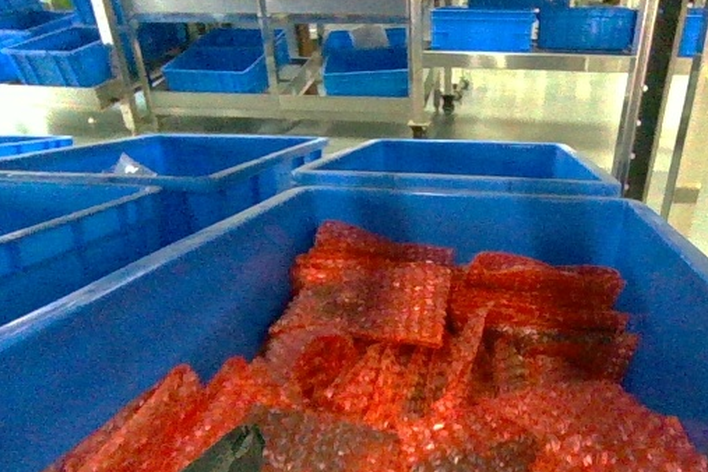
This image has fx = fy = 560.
Q: How far to go forward till I'm level with the large blue crate seen at (679,300)?
A: About 0.26 m.
Q: Checking alignment with the large blue crate seen at (679,300): does the arm go left or right?
A: Right.
